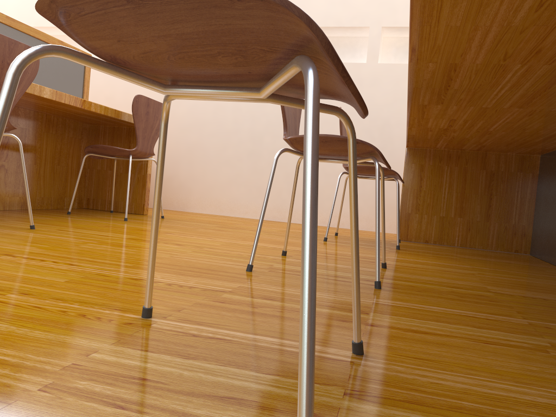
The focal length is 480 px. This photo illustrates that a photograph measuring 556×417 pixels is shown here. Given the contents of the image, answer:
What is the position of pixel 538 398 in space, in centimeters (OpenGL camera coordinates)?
(33, -24, -62)

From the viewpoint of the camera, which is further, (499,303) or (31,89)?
(31,89)

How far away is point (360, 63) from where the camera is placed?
11.4 ft

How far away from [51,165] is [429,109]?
7.35 feet

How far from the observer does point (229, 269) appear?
1.38 m

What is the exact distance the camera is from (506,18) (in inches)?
31.9

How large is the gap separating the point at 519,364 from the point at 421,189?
2167mm

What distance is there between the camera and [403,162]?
3.42m

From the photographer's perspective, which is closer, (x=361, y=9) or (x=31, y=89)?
(x=31, y=89)

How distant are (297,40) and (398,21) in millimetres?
3334

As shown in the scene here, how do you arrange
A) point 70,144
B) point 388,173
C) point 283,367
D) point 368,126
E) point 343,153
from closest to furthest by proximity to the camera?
point 283,367, point 343,153, point 388,173, point 70,144, point 368,126

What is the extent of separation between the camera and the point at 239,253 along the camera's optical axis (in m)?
1.72

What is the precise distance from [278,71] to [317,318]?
551mm

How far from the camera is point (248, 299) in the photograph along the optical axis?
3.34ft

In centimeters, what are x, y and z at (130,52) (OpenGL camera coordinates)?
(-14, 15, -47)

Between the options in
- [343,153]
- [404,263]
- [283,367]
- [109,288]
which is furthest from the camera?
[404,263]

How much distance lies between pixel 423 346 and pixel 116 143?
2756 mm

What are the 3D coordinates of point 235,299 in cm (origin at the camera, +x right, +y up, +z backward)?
(-9, -19, -101)

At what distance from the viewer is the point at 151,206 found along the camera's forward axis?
12.9ft

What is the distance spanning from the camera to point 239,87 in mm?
543

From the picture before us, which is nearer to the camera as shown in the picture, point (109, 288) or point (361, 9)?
point (109, 288)

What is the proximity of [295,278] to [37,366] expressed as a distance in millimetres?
807

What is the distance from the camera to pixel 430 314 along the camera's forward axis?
1.03m
